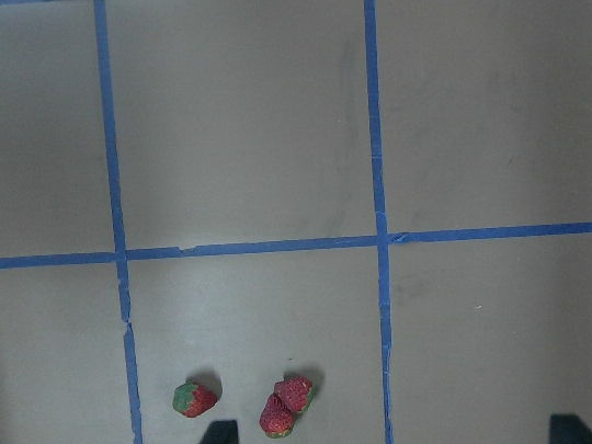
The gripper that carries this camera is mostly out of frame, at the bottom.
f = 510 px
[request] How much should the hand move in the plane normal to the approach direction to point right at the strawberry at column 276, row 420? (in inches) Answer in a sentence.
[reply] The in-plane displacement from the gripper axis to the strawberry at column 276, row 420 amounts to 3.3 inches to the left and 5.2 inches down.
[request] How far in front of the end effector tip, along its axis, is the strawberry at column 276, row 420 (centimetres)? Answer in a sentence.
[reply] In the pointing direction, the distance still to close between the jaws and the strawberry at column 276, row 420 is 29.0 centimetres.
